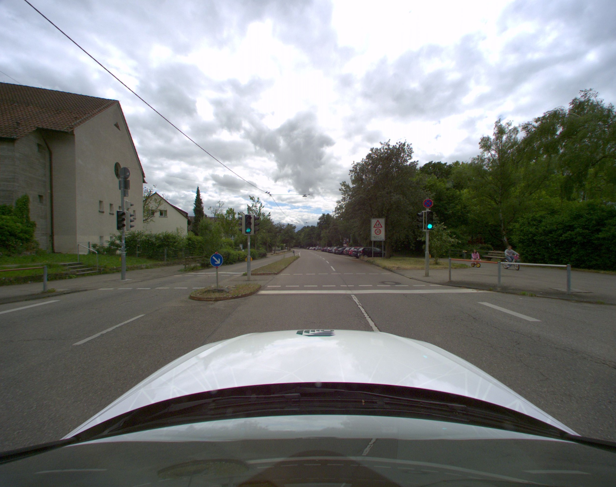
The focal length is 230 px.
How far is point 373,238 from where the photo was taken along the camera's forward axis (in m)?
21.2

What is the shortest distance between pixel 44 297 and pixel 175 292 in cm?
390

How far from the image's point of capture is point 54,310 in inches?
229

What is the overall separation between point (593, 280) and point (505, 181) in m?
20.2

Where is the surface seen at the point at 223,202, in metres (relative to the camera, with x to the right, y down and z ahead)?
(-18.95, -8.27, 48.99)

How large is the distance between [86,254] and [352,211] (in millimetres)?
19292

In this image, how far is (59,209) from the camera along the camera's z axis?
15.6 metres

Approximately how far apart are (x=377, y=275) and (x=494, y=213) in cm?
2172

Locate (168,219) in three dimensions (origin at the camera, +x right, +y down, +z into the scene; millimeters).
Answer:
(-27351, -4284, 43918)

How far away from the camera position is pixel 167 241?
17765mm

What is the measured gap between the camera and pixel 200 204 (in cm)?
5923

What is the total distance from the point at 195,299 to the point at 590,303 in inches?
422

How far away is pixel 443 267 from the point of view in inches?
550

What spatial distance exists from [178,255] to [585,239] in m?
26.8

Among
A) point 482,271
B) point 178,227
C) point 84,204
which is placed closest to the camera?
point 482,271

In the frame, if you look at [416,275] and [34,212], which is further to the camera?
[34,212]

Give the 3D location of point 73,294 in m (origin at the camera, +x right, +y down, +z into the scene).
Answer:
(-8.00, 1.74, 7.73)

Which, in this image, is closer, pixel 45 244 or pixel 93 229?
pixel 45 244

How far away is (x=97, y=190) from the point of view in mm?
18332

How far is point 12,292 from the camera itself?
7622 mm

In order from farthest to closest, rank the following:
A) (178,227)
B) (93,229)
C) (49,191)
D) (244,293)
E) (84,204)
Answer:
(178,227), (93,229), (84,204), (49,191), (244,293)

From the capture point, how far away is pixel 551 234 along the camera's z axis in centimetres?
1377

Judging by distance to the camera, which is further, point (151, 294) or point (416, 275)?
point (416, 275)
